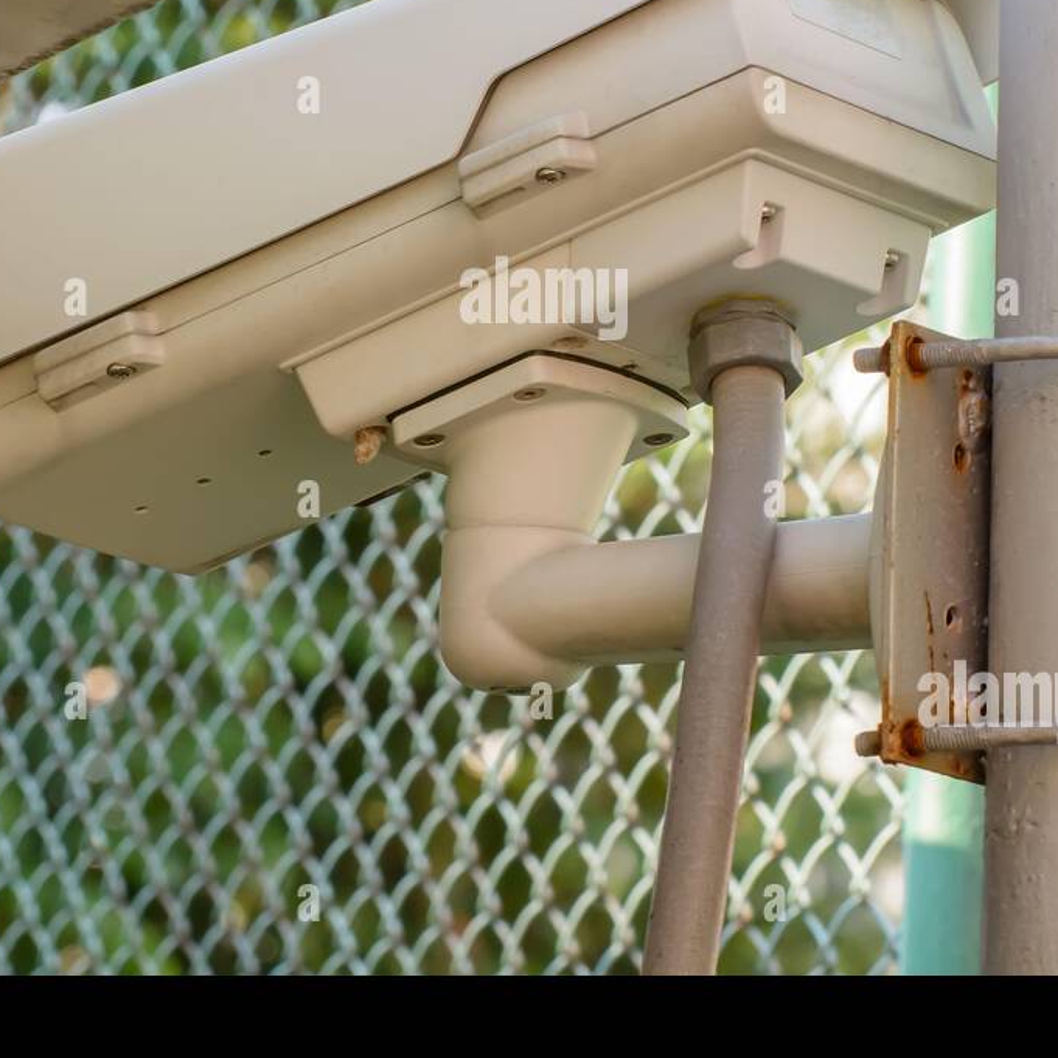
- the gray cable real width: 20 millimeters
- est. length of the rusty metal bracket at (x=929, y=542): 125 millimeters
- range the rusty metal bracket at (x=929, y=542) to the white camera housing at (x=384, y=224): 238 millimeters
